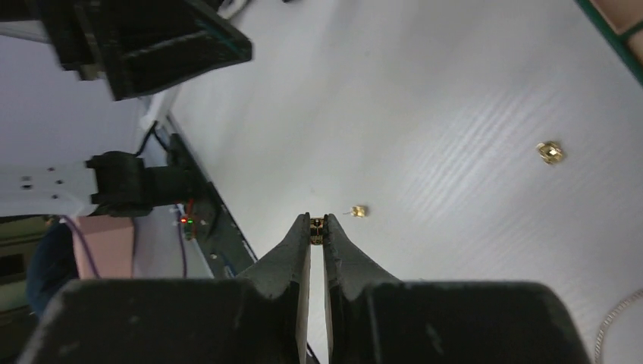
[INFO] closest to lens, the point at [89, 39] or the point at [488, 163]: point at [89, 39]
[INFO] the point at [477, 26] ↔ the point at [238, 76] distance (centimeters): 29.6
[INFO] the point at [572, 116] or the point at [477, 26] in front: point at [572, 116]
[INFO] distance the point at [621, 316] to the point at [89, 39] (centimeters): 29.2
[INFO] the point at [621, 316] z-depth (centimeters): 16.9
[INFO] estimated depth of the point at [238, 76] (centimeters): 41.8
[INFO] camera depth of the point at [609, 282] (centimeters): 17.1
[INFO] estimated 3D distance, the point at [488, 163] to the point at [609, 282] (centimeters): 8.7
